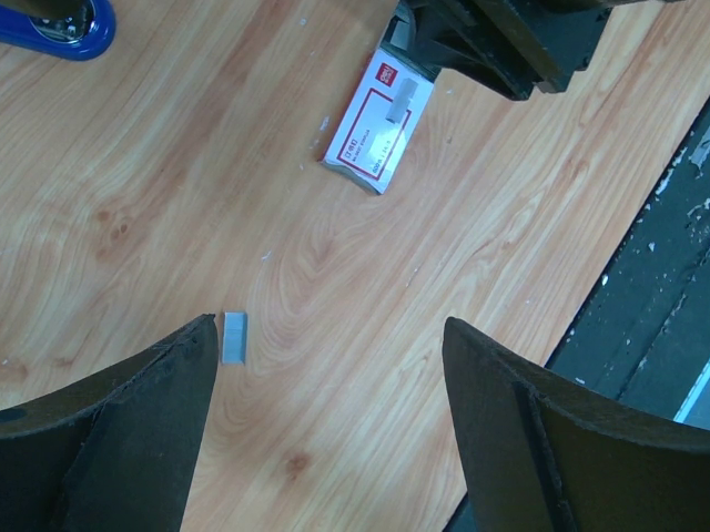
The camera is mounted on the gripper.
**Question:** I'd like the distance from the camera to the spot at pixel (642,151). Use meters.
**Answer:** ~0.331 m

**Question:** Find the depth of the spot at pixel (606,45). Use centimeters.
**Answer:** ~31.3 cm

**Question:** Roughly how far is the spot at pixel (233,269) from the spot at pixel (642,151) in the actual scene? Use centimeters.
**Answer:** ~28.2 cm

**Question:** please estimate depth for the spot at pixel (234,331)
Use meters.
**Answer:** ~0.261 m

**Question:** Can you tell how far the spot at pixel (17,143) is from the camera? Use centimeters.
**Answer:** ~22.1 cm

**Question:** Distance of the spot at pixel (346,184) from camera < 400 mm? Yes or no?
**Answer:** Yes

